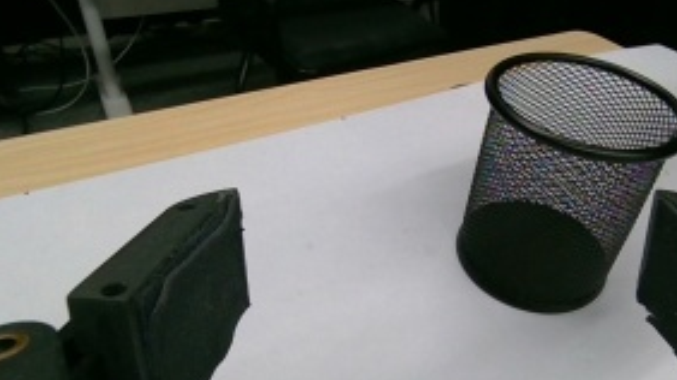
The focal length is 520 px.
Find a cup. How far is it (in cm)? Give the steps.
Position in the image: (584, 128)
Edge pixels: (550, 312), (597, 61)
Size in the image = sqrt((597 - 550)^2 + (312 - 61)^2) = 255 px
True size ≈ 12.7 cm
Distance = focal length * true size / size in the image = 520 * 12.7 / 255 = 25.9 cm
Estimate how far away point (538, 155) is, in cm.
20.9
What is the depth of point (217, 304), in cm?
8.9
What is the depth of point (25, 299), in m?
0.234
